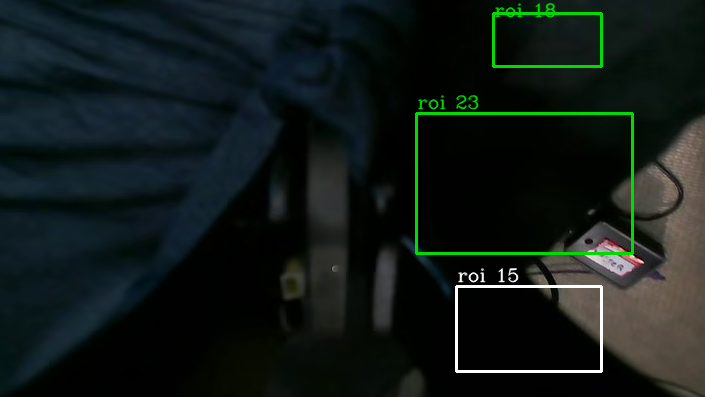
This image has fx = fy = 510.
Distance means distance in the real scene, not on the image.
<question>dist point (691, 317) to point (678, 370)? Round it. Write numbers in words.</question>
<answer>Six inches</answer>
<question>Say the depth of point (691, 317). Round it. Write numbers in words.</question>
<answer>Thirty-eight inches</answer>
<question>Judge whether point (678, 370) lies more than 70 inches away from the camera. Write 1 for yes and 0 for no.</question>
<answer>0</answer>
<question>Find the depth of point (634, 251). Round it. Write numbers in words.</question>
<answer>Thirty-four inches</answer>
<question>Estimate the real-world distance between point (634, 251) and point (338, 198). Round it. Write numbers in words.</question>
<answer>Thirty-six inches</answer>
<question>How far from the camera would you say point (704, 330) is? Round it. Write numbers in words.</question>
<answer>Thirty-eight inches</answer>
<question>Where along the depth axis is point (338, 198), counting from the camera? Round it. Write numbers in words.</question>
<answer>Four inches</answer>
